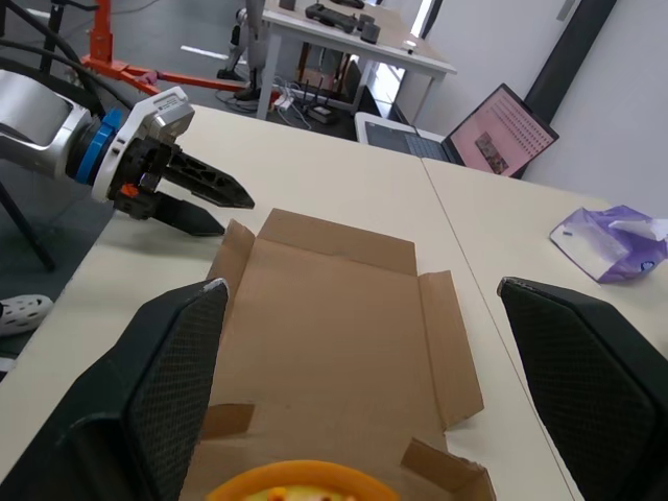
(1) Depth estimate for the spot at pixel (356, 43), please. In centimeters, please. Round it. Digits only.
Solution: 139
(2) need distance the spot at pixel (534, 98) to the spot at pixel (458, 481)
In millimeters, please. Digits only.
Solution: 1241
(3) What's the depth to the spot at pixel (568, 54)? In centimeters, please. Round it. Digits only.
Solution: 113
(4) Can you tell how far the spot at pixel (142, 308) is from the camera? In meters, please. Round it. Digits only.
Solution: 0.08
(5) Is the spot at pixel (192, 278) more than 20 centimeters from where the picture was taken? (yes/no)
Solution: yes
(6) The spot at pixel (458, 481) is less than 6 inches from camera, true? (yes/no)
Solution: no
